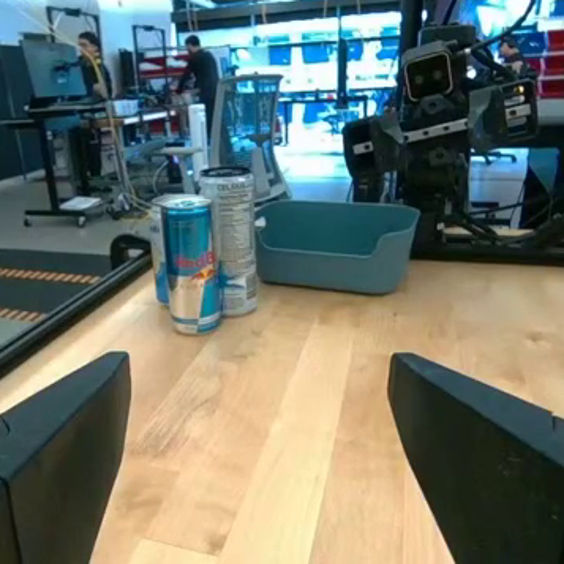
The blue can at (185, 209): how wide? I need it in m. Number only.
0.056

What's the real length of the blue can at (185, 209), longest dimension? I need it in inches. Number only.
6.0

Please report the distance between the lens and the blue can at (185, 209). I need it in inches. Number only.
20.7

